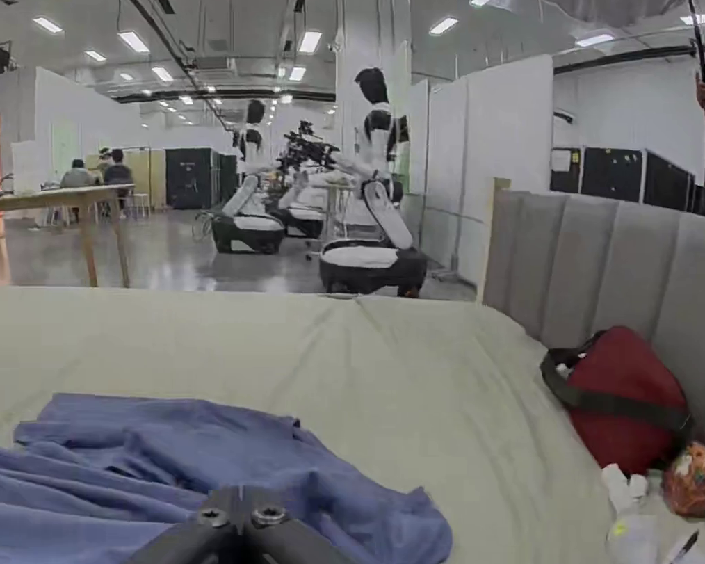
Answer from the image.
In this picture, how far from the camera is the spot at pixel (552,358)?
69.9 centimeters

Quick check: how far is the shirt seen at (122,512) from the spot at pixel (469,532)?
35.4 centimeters

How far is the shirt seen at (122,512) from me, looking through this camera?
29.2 centimeters

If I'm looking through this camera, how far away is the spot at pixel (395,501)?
37.1 centimeters

